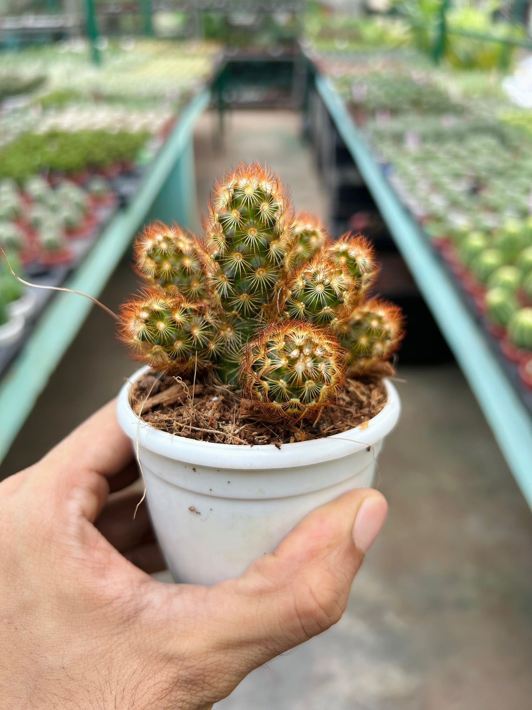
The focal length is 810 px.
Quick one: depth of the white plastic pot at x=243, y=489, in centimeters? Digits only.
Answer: 21.2
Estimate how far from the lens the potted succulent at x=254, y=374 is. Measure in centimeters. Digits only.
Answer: 20.6
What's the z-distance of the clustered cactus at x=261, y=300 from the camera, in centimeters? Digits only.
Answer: 22.3
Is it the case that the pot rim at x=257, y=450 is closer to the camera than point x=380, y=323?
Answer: Yep.
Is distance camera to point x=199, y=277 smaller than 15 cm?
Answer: Nope.
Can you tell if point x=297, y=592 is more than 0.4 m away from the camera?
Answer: Nope.
